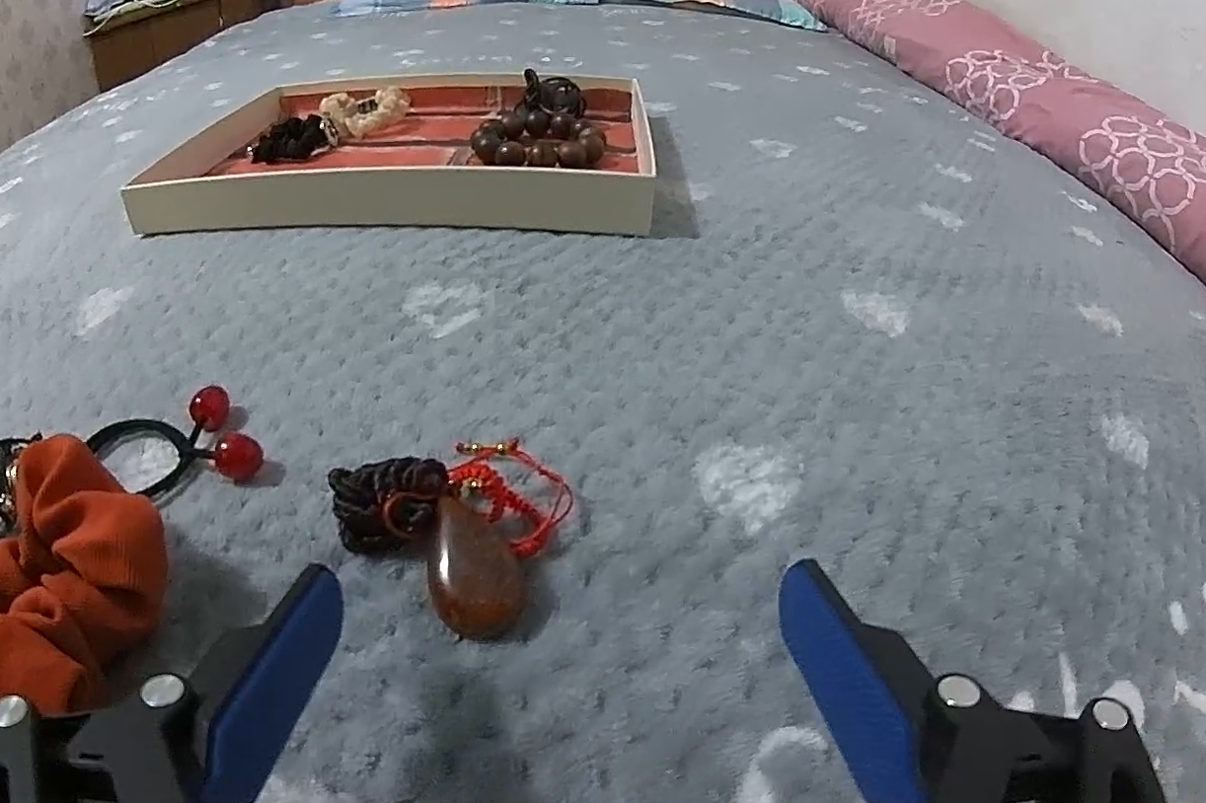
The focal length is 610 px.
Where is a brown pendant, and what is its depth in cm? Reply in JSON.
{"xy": [476, 574], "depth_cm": 14.3}
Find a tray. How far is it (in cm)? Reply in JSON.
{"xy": [410, 174], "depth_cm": 29.0}
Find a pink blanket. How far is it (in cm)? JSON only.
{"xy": [1040, 110], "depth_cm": 57.9}
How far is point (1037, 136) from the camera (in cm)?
58.8
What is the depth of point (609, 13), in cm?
116.8
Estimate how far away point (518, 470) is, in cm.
18.7
